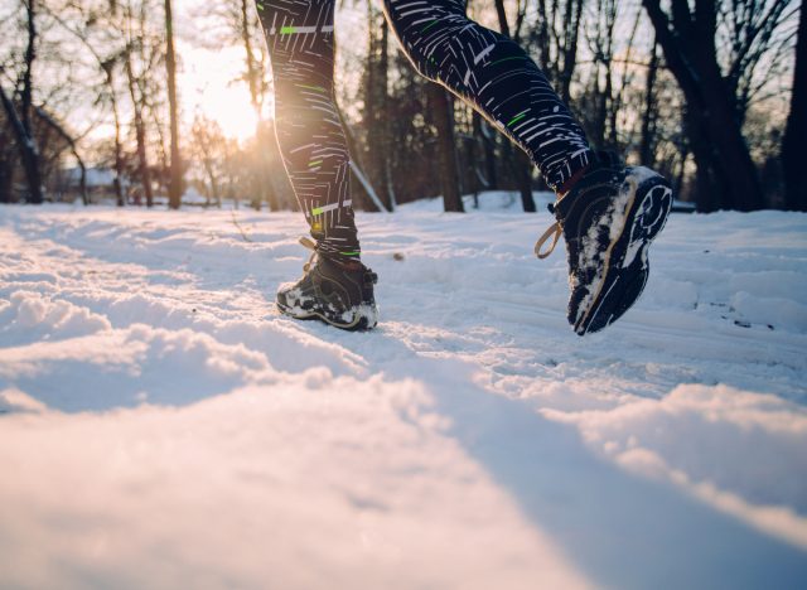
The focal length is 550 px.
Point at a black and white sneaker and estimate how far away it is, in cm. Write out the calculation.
Position in the image: (608, 240)
Edges: (583, 334), (627, 167)
Span in pixels = sqrt((627 - 583)^2 + (334 - 167)^2) = 173 px
Physical span: about 24.8 cm
Distance from the camera = focal length * physical span / span in pixels = 550 * 24.8 / 173 = 78.8 cm
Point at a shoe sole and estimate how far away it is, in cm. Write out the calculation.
Position in the image: (629, 256)
Edges: (594, 332), (662, 177)
Span in pixels = sqrt((662 - 594)^2 + (332 - 177)^2) = 169 px
Physical span: about 24.4 cm
Distance from the camera = focal length * physical span / span in pixels = 550 * 24.4 / 169 = 79.4 cm
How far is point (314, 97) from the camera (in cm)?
98.4
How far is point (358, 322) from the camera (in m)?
0.973
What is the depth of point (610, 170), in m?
0.788
